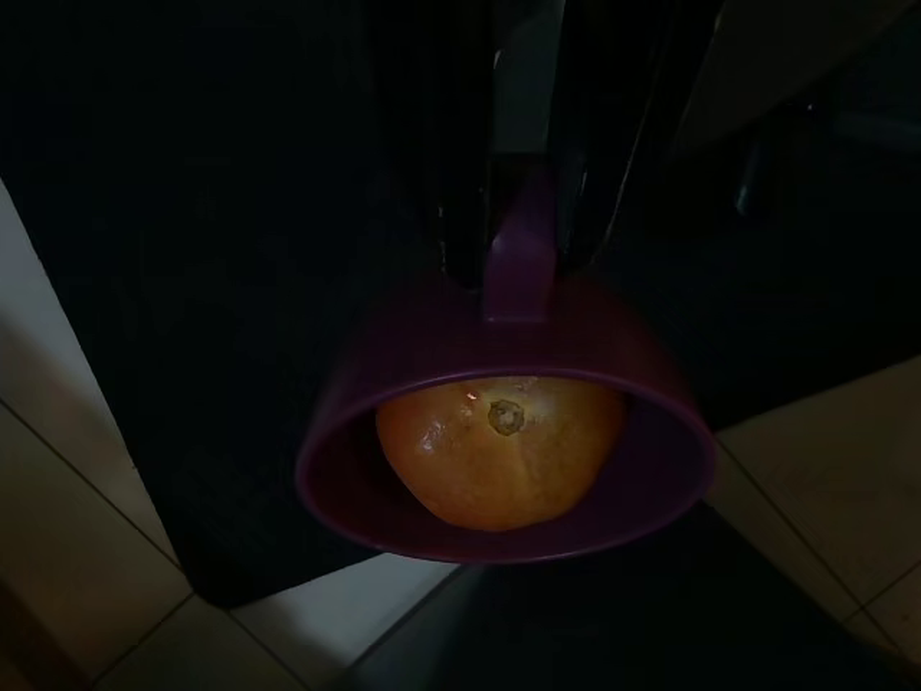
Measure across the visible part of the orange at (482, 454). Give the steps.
True size ≈ 5.7 cm
Endpoints: (389, 462), (615, 445)
Apparent size = sqrt((615 - 389)^2 + (462 - 445)^2) = 227 px
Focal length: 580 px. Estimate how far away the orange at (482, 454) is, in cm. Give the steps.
Distance = focal length * true size / apparent size = 580 * 5.7 / 227 = 14.6 cm
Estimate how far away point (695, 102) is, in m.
0.069
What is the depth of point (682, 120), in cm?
7.0
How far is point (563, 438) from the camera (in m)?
0.136
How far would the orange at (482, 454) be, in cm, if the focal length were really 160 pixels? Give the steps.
Distance = focal length * true size / apparent size = 160 * 5.7 / 227 = 4.0 cm
